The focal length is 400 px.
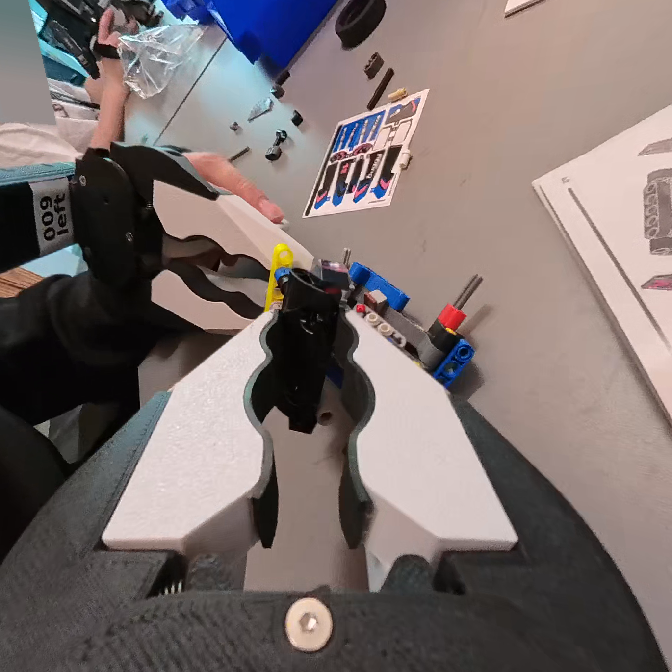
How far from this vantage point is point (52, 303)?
35.5 cm

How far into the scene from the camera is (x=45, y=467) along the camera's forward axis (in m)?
0.30

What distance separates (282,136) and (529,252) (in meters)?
0.26

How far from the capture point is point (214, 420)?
0.272 feet

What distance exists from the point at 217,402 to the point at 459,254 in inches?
6.04

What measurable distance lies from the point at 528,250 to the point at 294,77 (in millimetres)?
329

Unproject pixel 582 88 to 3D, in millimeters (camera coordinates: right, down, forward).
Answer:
(113, -113, 195)

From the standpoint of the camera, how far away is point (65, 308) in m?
0.35

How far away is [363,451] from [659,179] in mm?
155

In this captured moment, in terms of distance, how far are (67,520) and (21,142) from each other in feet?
4.15

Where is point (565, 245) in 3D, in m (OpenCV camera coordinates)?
(0.094, -0.037, 0.172)

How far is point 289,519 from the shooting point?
203mm

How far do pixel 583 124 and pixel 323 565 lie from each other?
23.2cm

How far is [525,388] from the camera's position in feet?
0.52

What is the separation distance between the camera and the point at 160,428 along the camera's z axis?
8.0 centimetres

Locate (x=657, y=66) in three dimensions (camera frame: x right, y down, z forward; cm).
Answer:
(13.1, -11.0, 17.7)

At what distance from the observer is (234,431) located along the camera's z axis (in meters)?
0.08

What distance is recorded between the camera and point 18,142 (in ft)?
3.11
